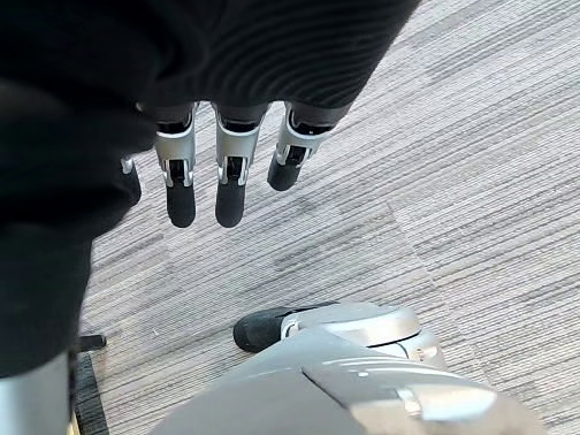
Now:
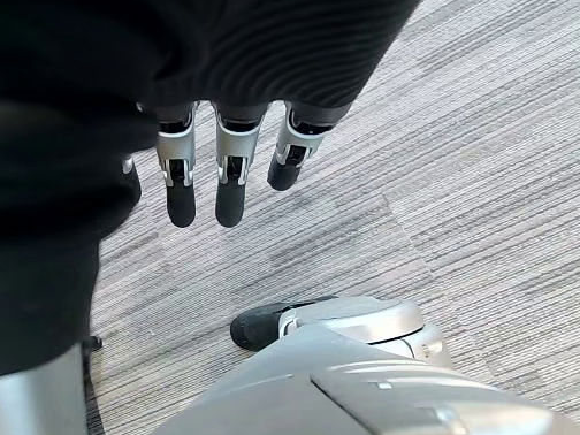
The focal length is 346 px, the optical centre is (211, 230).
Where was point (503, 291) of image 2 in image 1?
[503, 302]
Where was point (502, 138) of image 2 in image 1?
[508, 149]
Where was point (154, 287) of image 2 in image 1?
[158, 288]
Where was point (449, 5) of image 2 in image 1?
[459, 12]
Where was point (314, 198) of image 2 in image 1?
[319, 204]
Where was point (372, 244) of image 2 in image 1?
[375, 252]
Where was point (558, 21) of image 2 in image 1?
[568, 32]
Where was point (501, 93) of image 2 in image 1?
[508, 104]
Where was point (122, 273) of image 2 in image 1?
[127, 273]
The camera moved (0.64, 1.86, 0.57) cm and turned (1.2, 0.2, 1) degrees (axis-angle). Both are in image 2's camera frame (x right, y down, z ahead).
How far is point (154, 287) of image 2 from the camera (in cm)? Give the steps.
In image 1: (158, 288)
Lens distortion: small
With the camera's turn undone = (158, 288) rotated by (-1.2, -0.2, -1) degrees = (158, 296)
Parallax in y = 296 - 287 = 9 px, too small to triangulate
Estimated depth ≈ 63.2 cm
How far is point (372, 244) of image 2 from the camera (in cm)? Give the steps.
In image 1: (375, 252)
Lens distortion: small
With the camera's turn undone = (375, 252) rotated by (-1.2, -0.2, -1) degrees = (374, 256)
Parallax in y = 256 - 244 = 12 px
Pixels from centre = 256 - 230 = 26 px
Depth = (focal length * move down - pixels from centre * move ahead) / parallax = (346 * 1.86 - 26 * 0.57) / 12 = (643.56 - 14.82) / 12 = 628.74 / 12 = 52.4 cm
